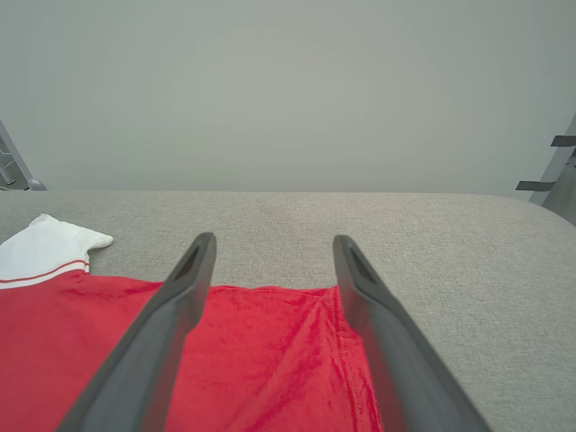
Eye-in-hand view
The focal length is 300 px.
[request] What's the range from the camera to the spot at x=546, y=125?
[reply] 0.479 m
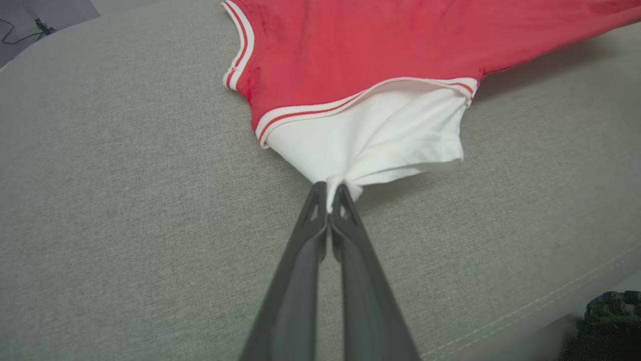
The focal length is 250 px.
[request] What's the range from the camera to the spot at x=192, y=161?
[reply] 0.173 m
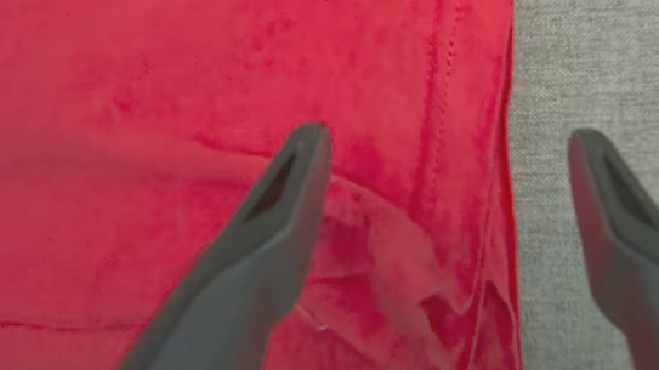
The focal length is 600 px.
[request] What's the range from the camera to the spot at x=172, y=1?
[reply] 0.156 m
